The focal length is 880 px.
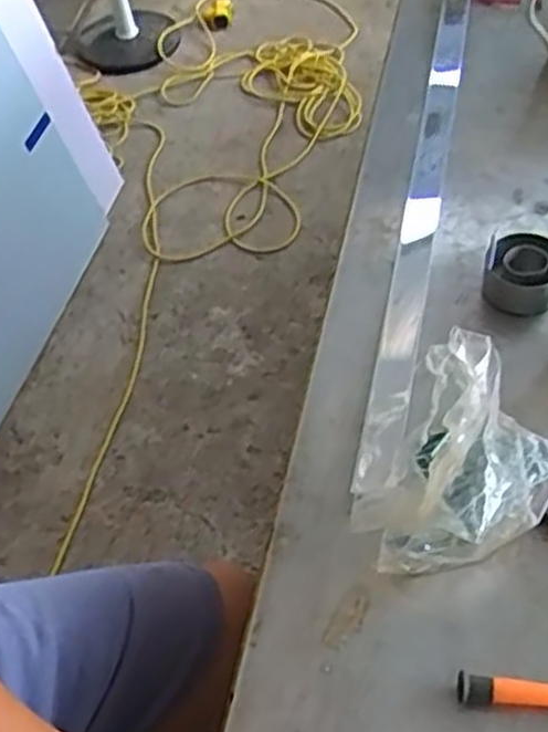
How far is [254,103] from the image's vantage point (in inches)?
84.36

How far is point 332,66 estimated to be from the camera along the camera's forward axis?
2129 mm

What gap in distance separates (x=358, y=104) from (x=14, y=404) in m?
1.016

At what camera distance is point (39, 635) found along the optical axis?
0.530 meters

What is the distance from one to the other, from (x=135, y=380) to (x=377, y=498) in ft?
3.797

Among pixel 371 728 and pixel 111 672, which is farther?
pixel 111 672

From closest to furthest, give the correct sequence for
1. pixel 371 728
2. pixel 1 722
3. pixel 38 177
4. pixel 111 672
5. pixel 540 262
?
1. pixel 1 722
2. pixel 371 728
3. pixel 111 672
4. pixel 540 262
5. pixel 38 177

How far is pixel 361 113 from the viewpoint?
1969 millimetres

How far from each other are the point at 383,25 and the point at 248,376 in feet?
3.261

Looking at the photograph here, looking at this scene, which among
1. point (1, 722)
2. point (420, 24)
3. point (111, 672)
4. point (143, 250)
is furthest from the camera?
point (143, 250)

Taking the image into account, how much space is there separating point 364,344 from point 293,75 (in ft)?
5.539

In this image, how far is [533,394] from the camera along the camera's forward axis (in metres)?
0.561

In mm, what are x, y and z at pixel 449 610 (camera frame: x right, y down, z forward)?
(96, 134, 472)

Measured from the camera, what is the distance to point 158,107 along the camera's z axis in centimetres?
216.9

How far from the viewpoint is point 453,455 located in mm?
456

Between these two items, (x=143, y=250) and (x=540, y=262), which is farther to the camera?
(x=143, y=250)

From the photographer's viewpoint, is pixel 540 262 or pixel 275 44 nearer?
pixel 540 262

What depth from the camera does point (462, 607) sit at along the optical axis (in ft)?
1.553

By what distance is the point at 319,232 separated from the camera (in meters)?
1.765

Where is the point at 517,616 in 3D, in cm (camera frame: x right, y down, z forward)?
(13.2, 13.5, 46.6)

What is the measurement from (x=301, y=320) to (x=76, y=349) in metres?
0.432

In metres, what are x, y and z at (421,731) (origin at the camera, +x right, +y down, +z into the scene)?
(0.074, 0.183, 0.431)

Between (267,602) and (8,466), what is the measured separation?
1.108 metres
